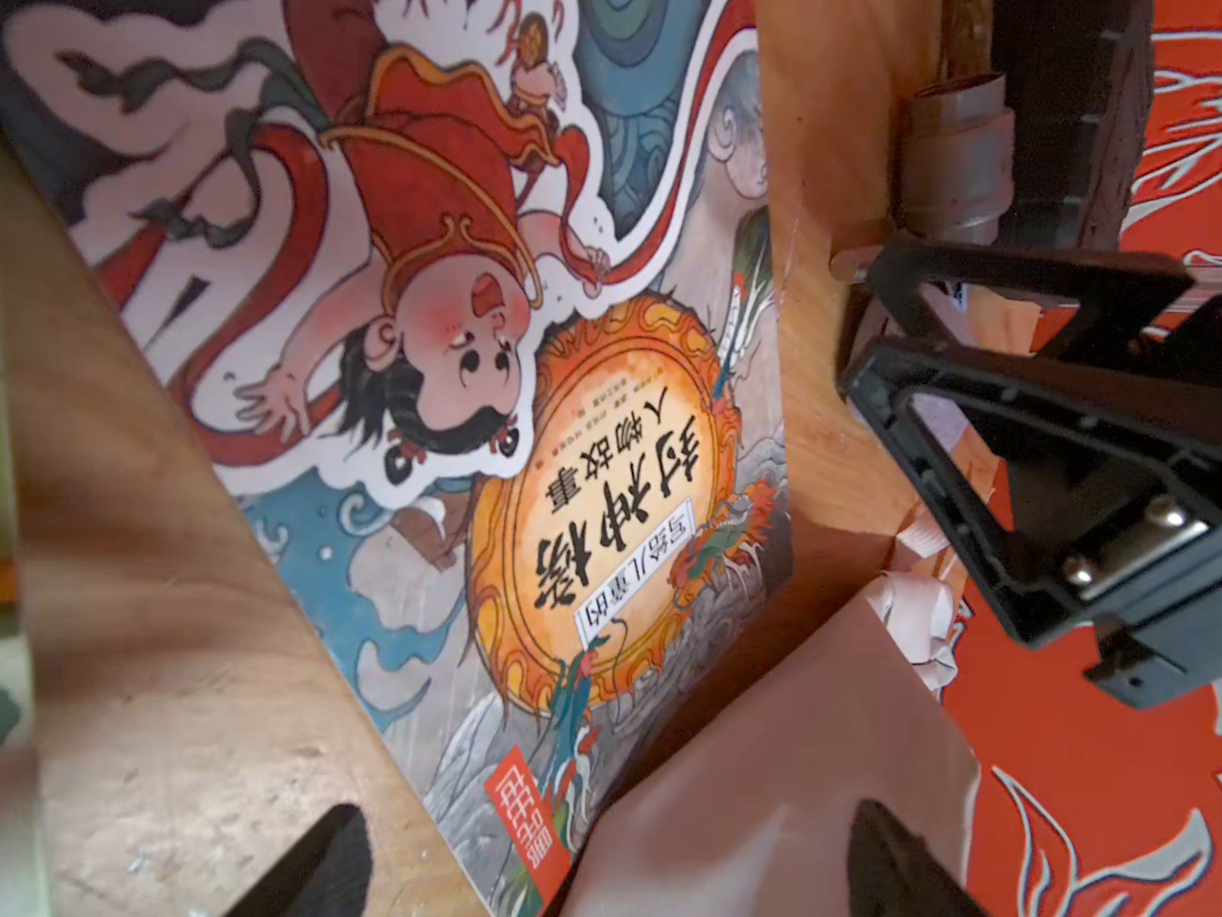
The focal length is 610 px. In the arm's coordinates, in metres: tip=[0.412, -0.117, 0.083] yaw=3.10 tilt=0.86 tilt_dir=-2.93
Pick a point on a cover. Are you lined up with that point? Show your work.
Cover: at (404, 185)
Going straight down, the gripper lands at: (399, 693)
Error right in the picture ≈ 0.008 m
Error up in the picture ≈ 0.093 m
Picture right, in the arm's axes = (cos(yaw), sin(yaw)) = (cos(3.10), sin(3.10)) = (-0.999, 0.042)
Picture up, in the arm's axes = (-sin(yaw), cos(yaw)) = (-0.042, -0.999)
Move = error right × picture right + error up × picture up = 0.008 × (-0.999, 0.042) + 0.093 × (-0.042, -0.999) = (-0.012, -0.093) m
Target = tip + move = (0.412, -0.117) + (-0.012, -0.093) = (0.400, -0.210) m
Distance to move = √((-0.012)² + (-0.093)²) = 0.094 m
Lined up (within 0.02 m)? 0.094 ≥ 0.02, so no
